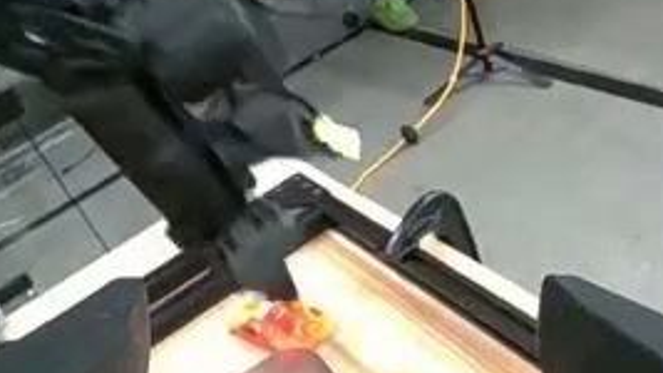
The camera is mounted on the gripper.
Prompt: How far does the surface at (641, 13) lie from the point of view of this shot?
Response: about 273.1cm

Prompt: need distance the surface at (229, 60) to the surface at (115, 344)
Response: about 38.1cm

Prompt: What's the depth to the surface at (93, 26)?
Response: about 43.9cm

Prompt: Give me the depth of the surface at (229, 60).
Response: about 45.5cm

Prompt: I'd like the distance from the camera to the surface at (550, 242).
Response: about 195.5cm

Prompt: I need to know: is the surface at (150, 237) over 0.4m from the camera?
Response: yes

